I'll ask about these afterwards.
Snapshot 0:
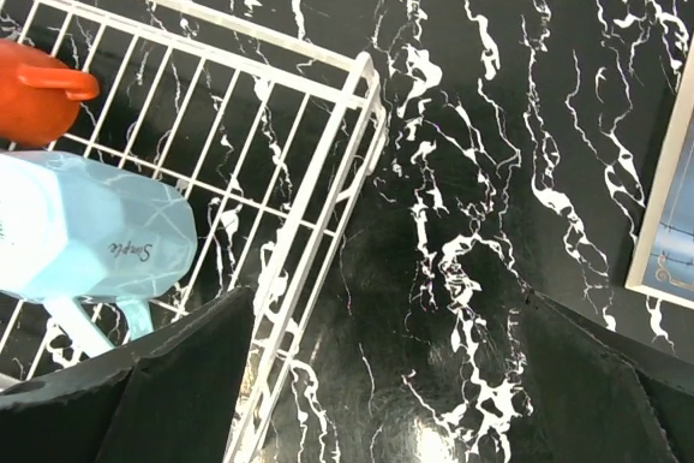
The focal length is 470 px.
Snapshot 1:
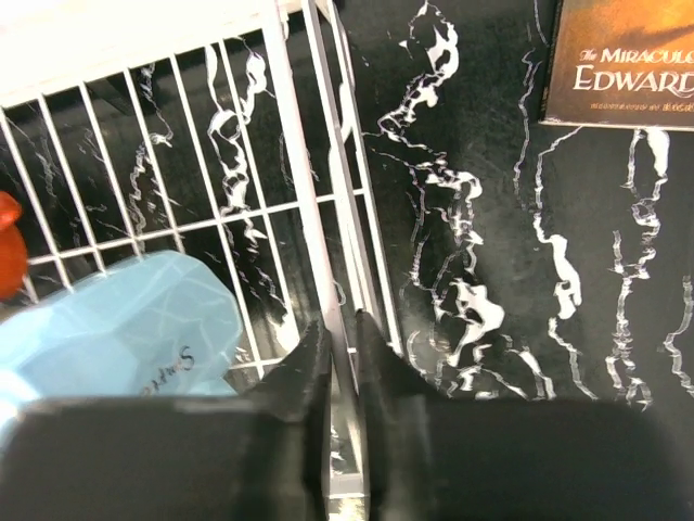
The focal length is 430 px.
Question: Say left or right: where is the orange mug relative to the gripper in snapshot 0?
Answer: left

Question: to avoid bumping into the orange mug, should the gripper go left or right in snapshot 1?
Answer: right

